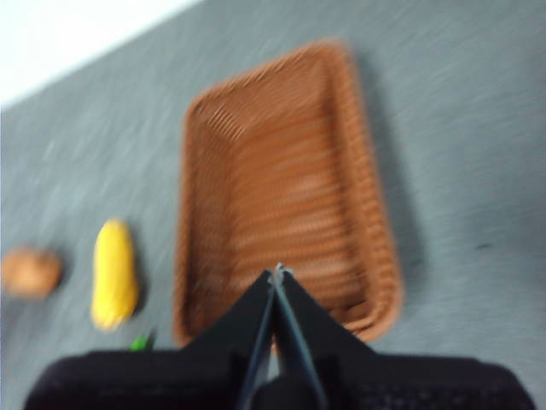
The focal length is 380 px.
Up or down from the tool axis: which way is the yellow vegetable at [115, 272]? down
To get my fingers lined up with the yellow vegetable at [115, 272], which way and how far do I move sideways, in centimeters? left 18.4
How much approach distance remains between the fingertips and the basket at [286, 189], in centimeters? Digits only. 25.9
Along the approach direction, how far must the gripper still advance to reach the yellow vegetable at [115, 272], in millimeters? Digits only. 262
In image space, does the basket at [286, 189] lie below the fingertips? no
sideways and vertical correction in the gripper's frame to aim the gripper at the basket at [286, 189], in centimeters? right 0.7; down 5.7
